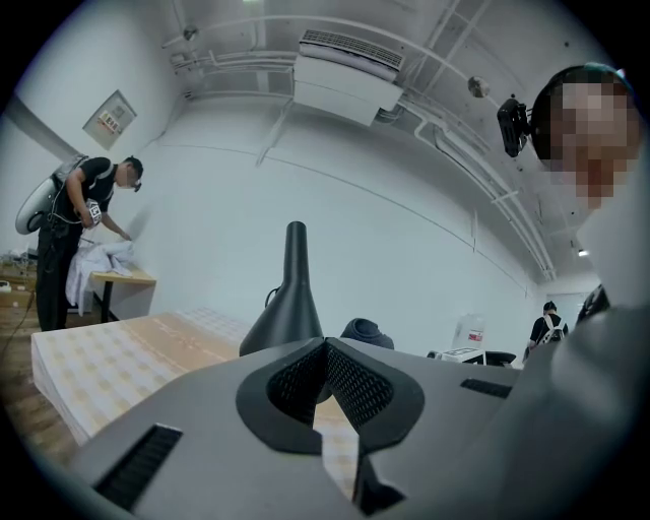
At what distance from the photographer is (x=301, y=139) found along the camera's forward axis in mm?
1335

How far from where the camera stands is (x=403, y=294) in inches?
49.01

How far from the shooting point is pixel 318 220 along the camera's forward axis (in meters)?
1.221

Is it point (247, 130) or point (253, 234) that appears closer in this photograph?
point (253, 234)

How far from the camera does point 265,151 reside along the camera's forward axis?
1237 mm

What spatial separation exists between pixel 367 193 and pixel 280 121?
1.191 meters

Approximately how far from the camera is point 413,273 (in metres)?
1.291

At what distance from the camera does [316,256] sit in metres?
1.173

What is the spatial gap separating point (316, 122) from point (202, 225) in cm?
163.4

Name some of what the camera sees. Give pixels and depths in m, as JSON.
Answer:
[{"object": "lamp", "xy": [291, 305], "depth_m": 0.216}, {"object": "cloth", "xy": [367, 330], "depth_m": 0.206}]

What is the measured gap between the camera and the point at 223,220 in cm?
110.0

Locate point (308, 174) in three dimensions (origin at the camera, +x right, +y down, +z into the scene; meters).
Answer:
(-0.143, -0.788, 1.276)

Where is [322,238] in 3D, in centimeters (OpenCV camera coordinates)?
(-1.3, -18.2, 120.3)

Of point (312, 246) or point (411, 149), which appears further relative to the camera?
point (411, 149)

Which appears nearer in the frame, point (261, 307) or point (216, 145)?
point (261, 307)

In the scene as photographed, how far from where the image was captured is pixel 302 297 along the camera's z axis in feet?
0.742

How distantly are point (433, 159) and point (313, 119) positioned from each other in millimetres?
1659

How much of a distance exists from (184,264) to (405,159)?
250.0 centimetres
